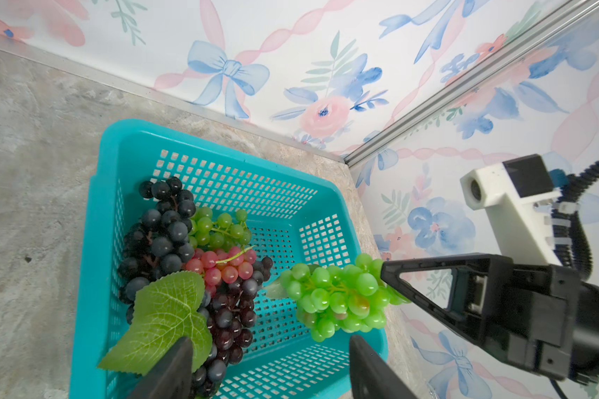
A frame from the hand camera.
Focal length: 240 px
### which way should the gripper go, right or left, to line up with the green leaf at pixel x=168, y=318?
left

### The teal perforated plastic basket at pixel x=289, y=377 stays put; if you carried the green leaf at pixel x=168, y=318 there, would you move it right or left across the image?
right

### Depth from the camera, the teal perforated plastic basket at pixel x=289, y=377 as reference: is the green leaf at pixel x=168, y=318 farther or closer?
closer

